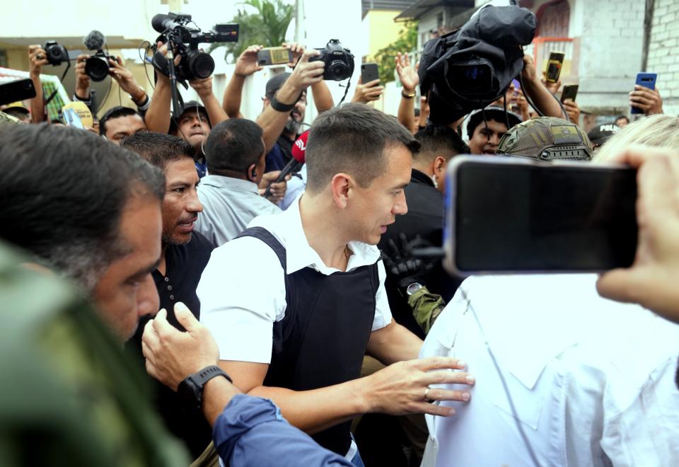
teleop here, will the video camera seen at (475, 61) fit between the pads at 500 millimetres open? yes
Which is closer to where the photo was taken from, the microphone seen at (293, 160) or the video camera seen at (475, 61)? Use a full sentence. Looking at the microphone seen at (293, 160) and the video camera seen at (475, 61), what sits nearer the lens is the video camera.
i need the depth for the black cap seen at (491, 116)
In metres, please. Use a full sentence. Looking through the camera, the black cap seen at (491, 116) is about 2.908 metres away.
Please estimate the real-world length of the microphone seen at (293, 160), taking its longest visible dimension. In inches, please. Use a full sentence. Judging from the image, the microphone seen at (293, 160) is about 10.6 inches long.
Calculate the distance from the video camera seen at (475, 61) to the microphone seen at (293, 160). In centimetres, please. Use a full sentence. In the real scene, the video camera seen at (475, 61) and the microphone seen at (293, 160) are separated by 87.7 centimetres, point to point.
